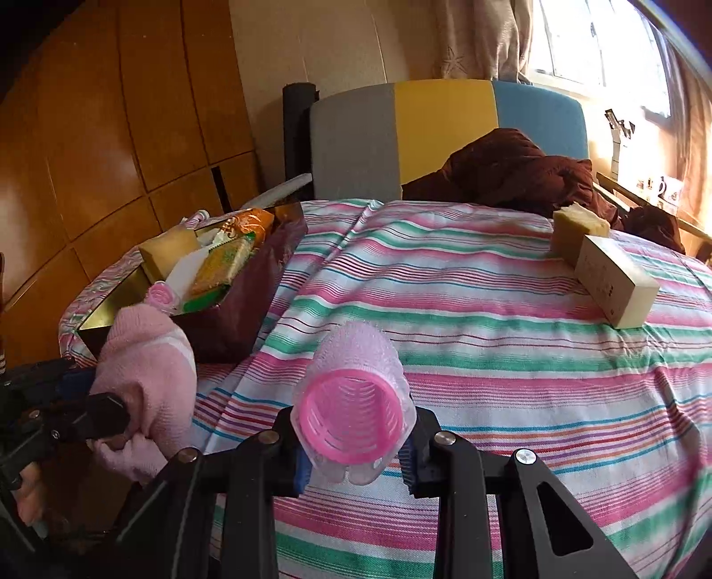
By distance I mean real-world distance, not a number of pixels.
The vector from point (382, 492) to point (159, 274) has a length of 366mm.
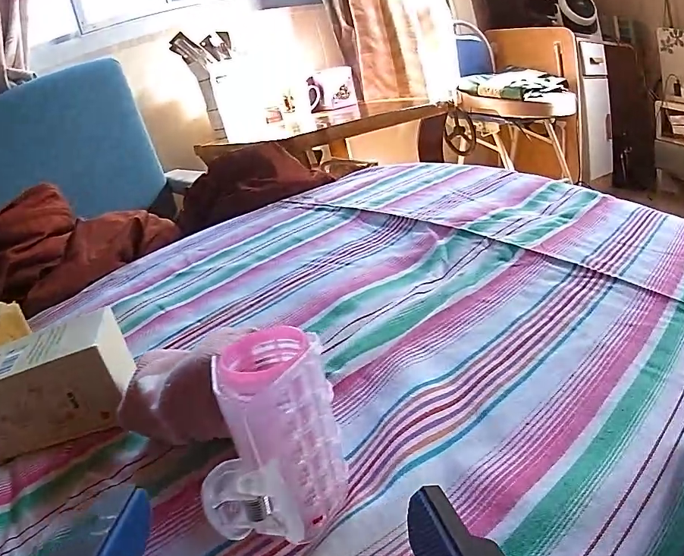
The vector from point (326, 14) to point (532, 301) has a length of 1511mm.
